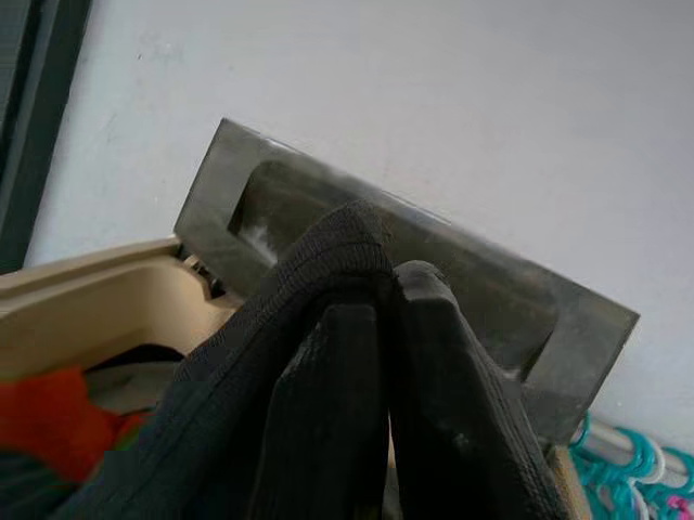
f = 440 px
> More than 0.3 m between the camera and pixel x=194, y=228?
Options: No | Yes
Yes
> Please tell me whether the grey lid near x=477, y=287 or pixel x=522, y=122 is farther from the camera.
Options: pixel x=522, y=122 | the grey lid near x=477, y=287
pixel x=522, y=122
